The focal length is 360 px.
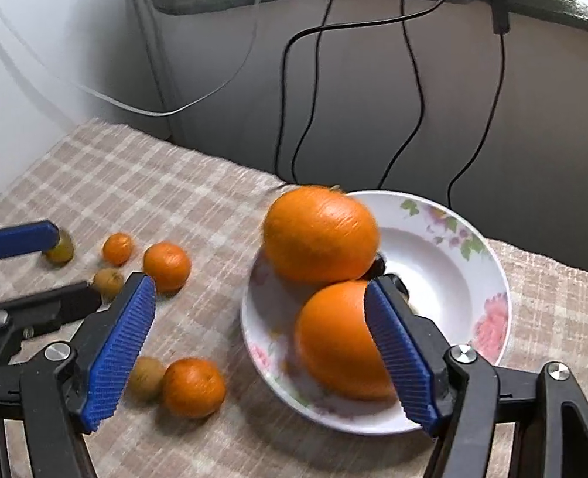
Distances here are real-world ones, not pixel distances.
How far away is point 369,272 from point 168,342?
0.148m

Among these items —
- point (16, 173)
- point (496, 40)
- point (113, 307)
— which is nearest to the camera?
point (113, 307)

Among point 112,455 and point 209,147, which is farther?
point 209,147

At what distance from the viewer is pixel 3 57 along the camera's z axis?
283 millimetres

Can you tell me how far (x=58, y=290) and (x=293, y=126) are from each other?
394mm

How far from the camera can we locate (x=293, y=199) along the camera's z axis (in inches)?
8.26

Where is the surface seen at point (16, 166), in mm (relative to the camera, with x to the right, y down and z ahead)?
(-361, -83, 362)

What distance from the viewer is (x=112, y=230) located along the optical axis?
0.307m

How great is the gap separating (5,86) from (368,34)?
43.4 cm

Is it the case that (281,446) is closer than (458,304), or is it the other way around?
(281,446)

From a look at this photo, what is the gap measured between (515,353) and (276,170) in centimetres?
38.9

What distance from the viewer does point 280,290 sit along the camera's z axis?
0.241 meters

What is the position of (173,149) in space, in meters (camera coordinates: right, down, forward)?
(-0.135, -0.099, 0.381)

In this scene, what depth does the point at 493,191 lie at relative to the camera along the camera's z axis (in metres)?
0.388

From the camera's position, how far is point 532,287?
0.246 meters

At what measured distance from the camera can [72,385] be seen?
0.064 metres

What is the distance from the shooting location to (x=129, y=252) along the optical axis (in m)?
0.283
